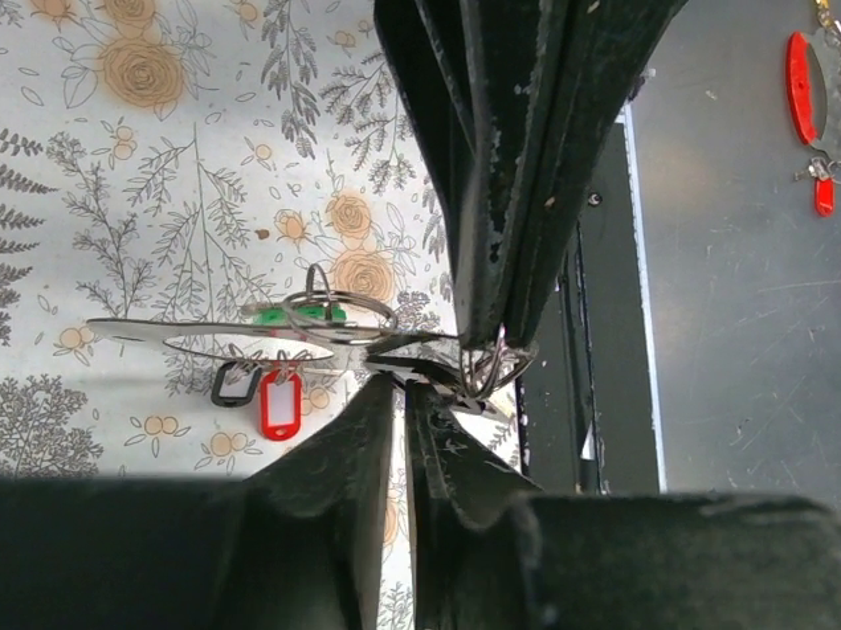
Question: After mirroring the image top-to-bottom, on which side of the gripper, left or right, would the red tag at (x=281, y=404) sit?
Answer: Left.

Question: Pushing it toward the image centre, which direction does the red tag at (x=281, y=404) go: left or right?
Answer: Right.

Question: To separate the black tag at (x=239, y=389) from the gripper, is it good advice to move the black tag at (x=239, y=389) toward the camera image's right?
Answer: No.

